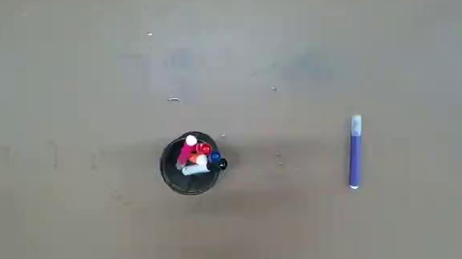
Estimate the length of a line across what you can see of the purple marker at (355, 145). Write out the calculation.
True size ~ 13.4 cm
Edges: (355, 115), (355, 189)
Size in pixels = 189 - 115 = 74 px
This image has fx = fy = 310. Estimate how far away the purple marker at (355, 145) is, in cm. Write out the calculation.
Depth = focal length * true size / size in pixels = 310 * 13.4 / 74 = 56.1 cm
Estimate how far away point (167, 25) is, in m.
0.504
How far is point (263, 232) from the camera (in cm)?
59.3
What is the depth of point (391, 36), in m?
0.506
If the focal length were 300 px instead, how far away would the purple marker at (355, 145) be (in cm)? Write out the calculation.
Depth = focal length * true size / size in pixels = 300 * 13.4 / 74 = 54.3 cm
